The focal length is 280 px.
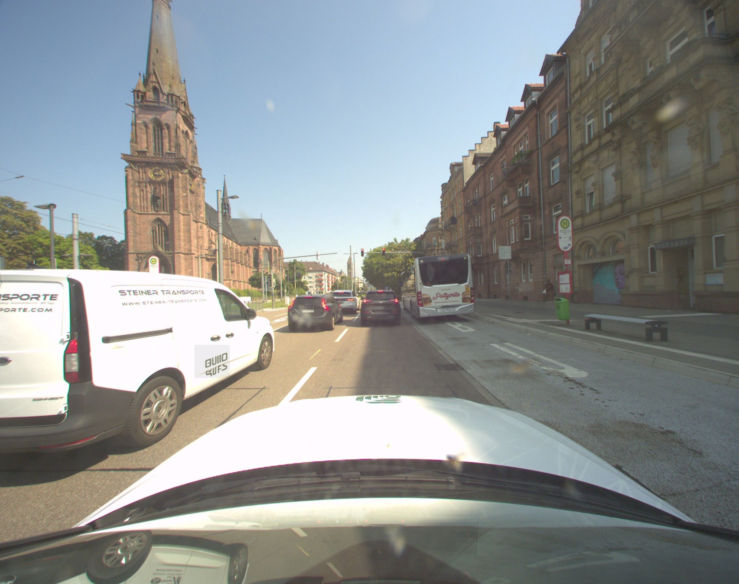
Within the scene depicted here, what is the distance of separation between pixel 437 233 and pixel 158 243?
64.6 meters

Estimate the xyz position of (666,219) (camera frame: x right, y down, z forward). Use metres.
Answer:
(13.10, -3.16, 12.41)

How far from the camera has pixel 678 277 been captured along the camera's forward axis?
41.2ft

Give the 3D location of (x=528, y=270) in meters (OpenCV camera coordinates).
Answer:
(13.42, -1.71, 24.17)

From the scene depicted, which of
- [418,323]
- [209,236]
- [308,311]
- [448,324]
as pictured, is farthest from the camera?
[209,236]

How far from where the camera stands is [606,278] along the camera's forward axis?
17.1 meters

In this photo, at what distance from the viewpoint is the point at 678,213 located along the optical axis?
11.8 meters

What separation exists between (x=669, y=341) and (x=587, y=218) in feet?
47.5

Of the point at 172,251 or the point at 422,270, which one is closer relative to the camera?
the point at 422,270

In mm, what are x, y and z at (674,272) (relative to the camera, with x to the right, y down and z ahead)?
(13560, -801, 12505)

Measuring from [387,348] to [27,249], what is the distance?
68.0 meters

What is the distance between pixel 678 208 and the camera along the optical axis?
11903 millimetres

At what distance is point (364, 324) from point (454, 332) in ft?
15.1

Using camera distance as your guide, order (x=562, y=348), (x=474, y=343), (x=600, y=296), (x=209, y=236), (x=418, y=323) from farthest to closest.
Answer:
(x=209, y=236), (x=600, y=296), (x=418, y=323), (x=474, y=343), (x=562, y=348)

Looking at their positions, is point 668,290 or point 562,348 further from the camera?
point 668,290

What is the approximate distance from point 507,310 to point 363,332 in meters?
10.5

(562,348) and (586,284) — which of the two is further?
(586,284)

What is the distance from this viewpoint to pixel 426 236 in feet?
233

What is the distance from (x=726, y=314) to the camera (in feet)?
32.7

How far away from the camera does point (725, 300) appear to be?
10.3 meters

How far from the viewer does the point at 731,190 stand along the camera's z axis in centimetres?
1001

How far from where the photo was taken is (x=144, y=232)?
61985mm

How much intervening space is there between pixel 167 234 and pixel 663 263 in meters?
79.3
